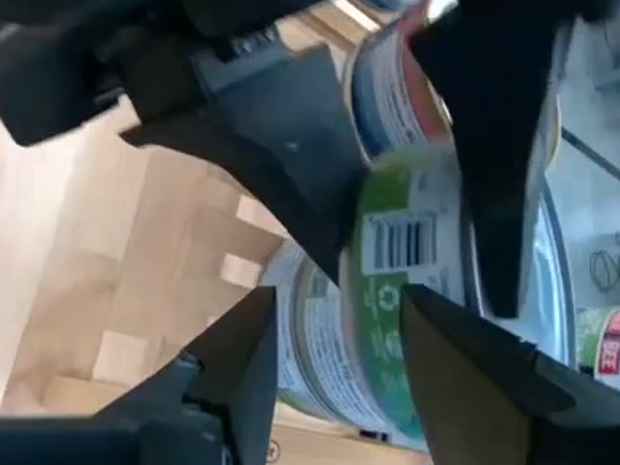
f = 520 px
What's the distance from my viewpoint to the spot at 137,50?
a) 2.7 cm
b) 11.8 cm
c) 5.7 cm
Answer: b) 11.8 cm
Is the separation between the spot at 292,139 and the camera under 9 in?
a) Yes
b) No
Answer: a) Yes
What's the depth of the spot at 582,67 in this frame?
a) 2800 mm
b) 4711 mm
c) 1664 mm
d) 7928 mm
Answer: a) 2800 mm
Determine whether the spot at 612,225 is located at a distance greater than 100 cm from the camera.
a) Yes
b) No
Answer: a) Yes
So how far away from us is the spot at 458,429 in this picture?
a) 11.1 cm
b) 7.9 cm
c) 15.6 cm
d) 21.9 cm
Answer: b) 7.9 cm
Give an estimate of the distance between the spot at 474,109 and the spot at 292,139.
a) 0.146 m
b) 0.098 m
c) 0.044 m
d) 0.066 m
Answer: c) 0.044 m
